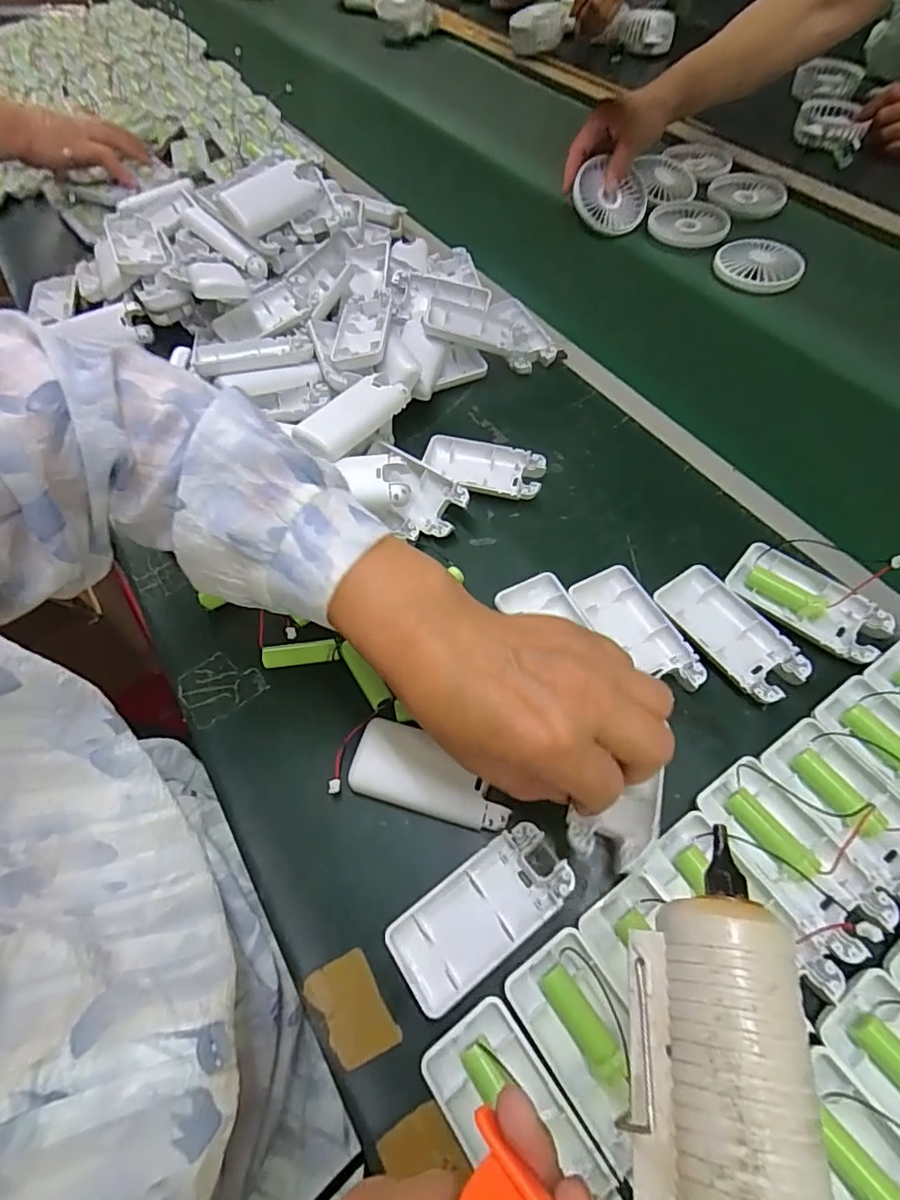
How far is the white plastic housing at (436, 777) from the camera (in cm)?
32.4
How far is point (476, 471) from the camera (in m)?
0.438
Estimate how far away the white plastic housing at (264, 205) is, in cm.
51.5
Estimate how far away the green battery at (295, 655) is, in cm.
37.2
